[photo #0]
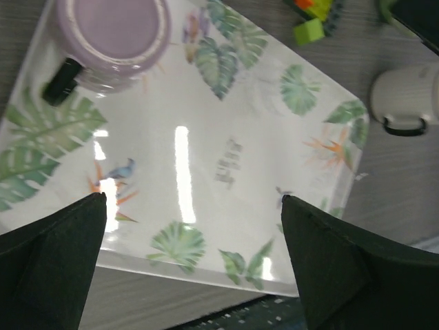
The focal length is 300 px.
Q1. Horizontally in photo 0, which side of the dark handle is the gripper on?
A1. Right.

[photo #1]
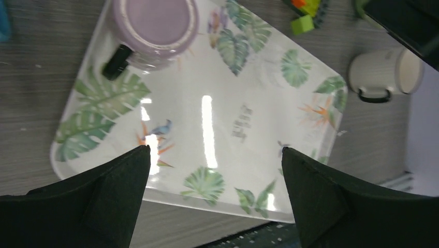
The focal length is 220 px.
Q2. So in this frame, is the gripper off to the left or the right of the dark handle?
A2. Right.

